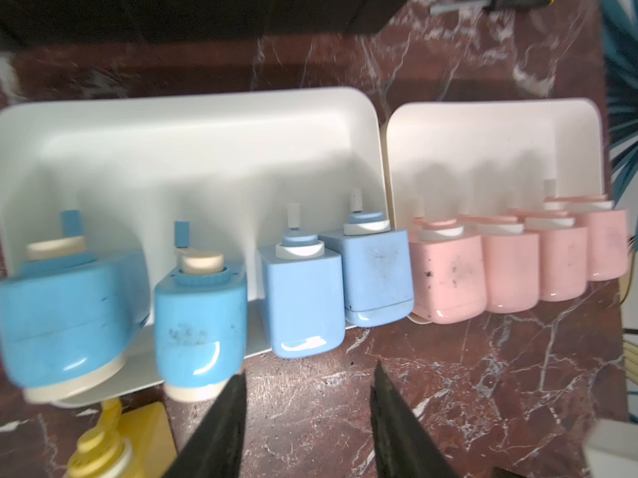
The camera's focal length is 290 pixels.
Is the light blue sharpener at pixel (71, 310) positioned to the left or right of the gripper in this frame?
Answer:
left
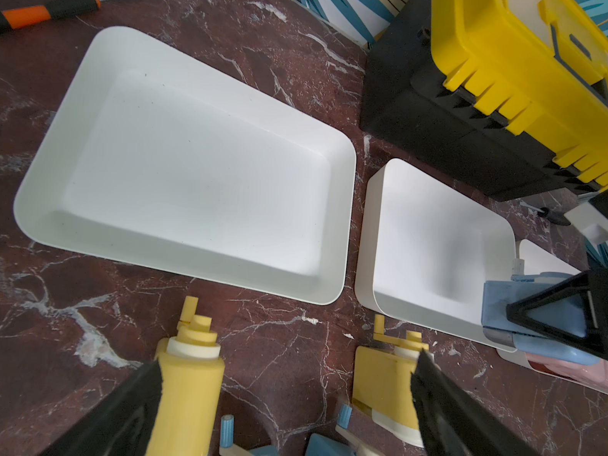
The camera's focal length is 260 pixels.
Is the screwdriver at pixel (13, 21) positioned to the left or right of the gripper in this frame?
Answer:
left
